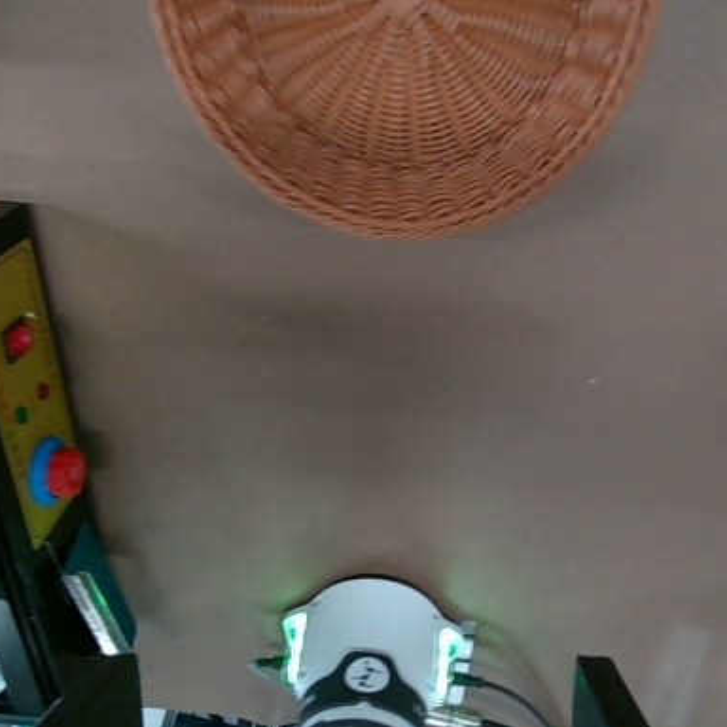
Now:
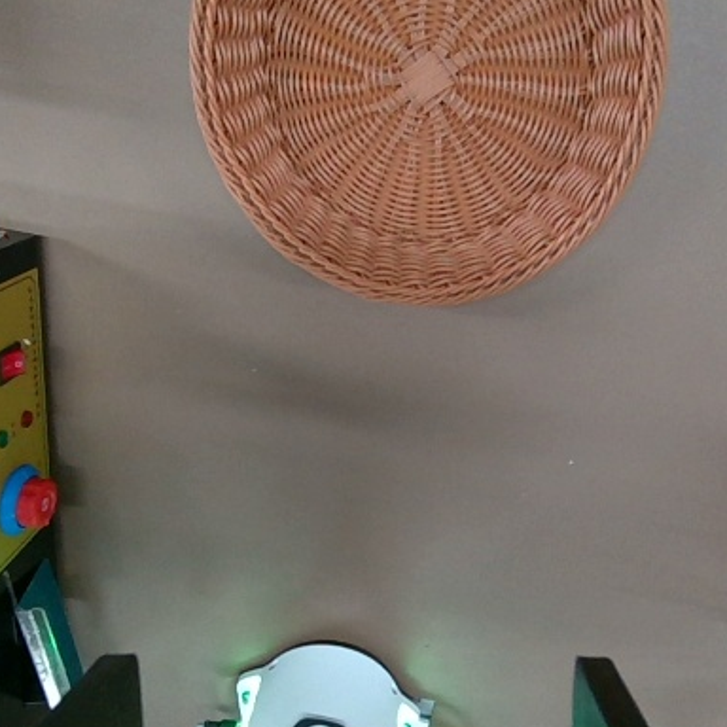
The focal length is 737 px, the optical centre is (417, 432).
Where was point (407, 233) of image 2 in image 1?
[402, 161]
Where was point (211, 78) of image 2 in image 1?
[174, 17]
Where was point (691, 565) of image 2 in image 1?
[723, 472]
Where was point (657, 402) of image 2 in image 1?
[679, 311]
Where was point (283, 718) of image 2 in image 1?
[330, 652]
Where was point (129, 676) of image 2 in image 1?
on the gripper
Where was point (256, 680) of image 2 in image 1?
[301, 617]
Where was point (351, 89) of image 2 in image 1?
[325, 10]
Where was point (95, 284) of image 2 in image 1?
[90, 248]
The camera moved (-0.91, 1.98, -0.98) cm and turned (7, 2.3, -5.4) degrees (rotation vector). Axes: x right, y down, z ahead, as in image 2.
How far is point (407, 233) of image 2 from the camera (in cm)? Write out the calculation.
Match in image 1: (402, 161)
Lens distortion: small
Corrected for the turn = (402, 161) rotated by (-7, -2.3, 5.4) degrees = (394, 257)
Disparity in y = 257 − 233 = 24 px
Pixels from centre = 257 − 432 = -175 px
Depth = (focal length × move down − pixels from centre × move ahead) ÷ disparity = (737 × 1.98 − (-175) × (-0.98)) ÷ 24 = (1459.26 − 171.5) ÷ 24 = 1287.76 ÷ 24 = 53.7 cm
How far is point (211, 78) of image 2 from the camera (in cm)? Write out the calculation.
Match in image 1: (174, 17)
Lens distortion: small
Corrected for the turn = (174, 17) rotated by (-7, -2.3, 5.4) degrees = (191, 103)
Disparity in y = 103 − 78 = 25 px
Pixels from centre = 103 − 432 = -329 px
Depth = (focal length × move down − pixels from centre × move ahead) ÷ disparity = (737 × 1.98 − (-329) × (-0.98)) ÷ 25 = (1459.26 − 322.42) ÷ 25 = 1136.84 ÷ 25 = 45.5 cm
